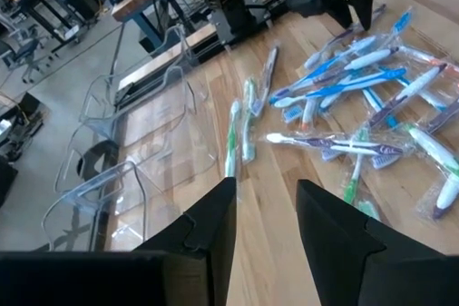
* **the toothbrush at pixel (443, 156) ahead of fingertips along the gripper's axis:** 0.175 metres.
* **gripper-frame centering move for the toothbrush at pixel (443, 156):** 0.189 metres to the right, then 0.055 metres down.
